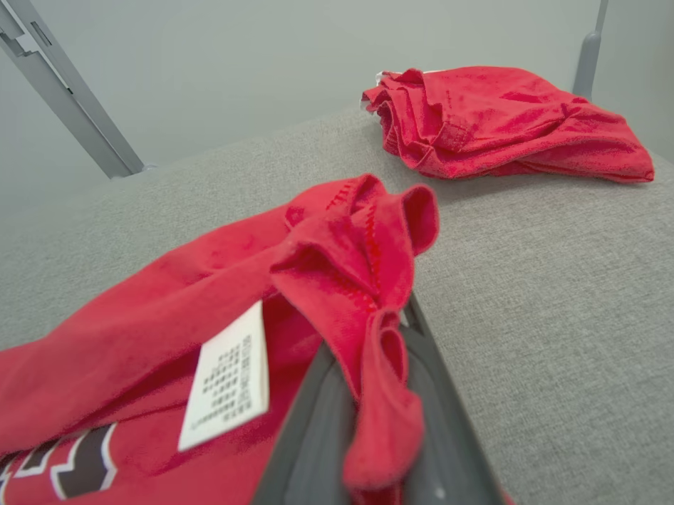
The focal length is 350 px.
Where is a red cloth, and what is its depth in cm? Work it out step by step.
Location: (479, 120)
Edge pixels: (381, 120), (628, 126)
Apparent size = √((628 − 381)² + (126 − 120)²) = 247 px
True size ≈ 16.3 cm
Depth = focal length × true size ÷ apparent size = 350 × 16.3 ÷ 247 = 23.1 cm
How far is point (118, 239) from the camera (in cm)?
26.9
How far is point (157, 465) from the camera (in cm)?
12.7
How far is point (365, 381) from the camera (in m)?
0.068
